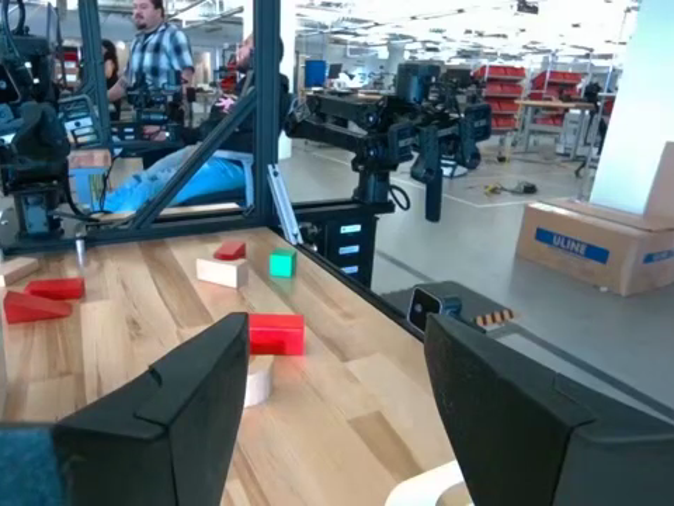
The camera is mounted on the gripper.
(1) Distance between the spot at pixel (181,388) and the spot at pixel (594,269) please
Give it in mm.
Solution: 2928 mm
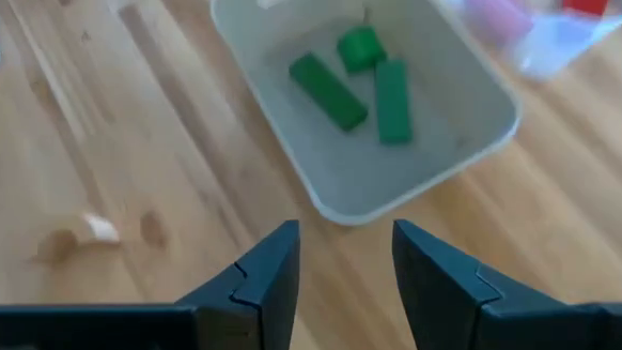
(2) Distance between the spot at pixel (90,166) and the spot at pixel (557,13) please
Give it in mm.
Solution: 442 mm
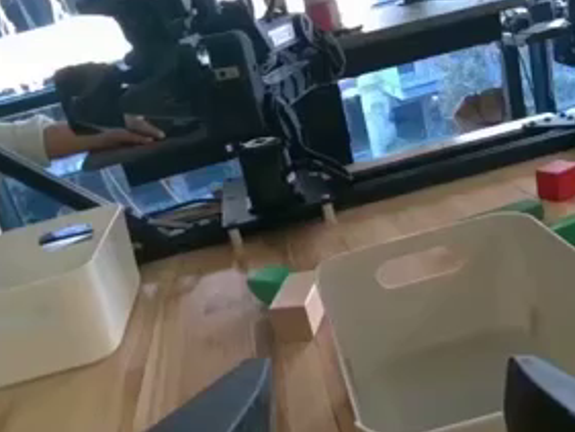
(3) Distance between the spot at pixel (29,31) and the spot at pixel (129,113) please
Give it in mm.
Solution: 2926 mm
